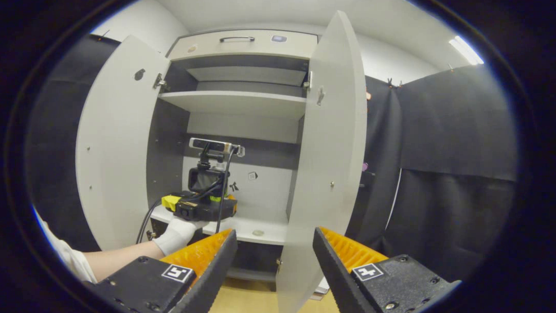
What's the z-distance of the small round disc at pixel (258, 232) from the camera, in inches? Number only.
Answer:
16.6
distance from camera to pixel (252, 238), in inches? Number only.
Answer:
15.2
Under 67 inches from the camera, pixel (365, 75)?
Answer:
yes
